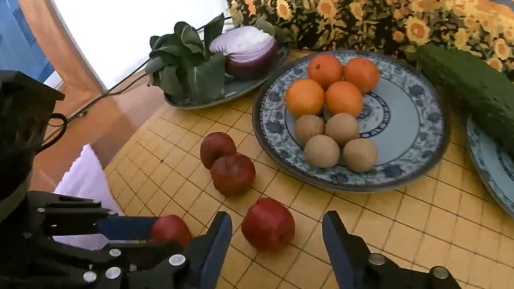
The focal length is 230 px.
I'm curious how wide the red fruit located at [267, 225] is. Roughly is fine. -> 3 cm
Estimate the distance from the camera to the blue-patterned plate located at [402, 116]. Roughly is fine. -> 17 cm
quick check: the blue patterned plate located at [235, 88] or the red fruit located at [267, 225] closer to cam? -> The red fruit
